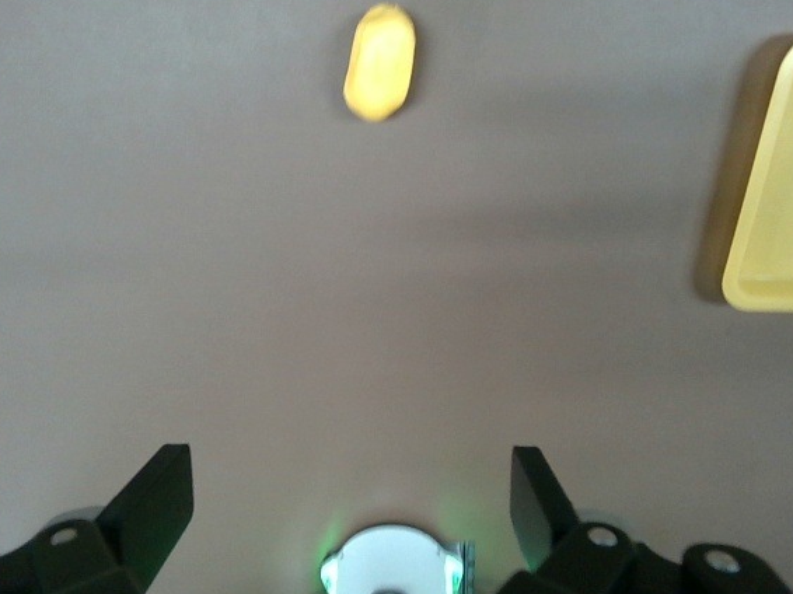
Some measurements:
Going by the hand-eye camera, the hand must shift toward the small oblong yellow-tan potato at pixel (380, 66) up.
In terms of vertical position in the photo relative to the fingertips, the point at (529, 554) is further down.
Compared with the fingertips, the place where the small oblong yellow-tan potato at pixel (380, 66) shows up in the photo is higher.
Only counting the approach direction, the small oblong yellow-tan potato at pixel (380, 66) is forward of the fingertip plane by 12.0 inches.
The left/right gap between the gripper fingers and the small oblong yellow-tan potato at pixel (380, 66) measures 0.2 inches right.
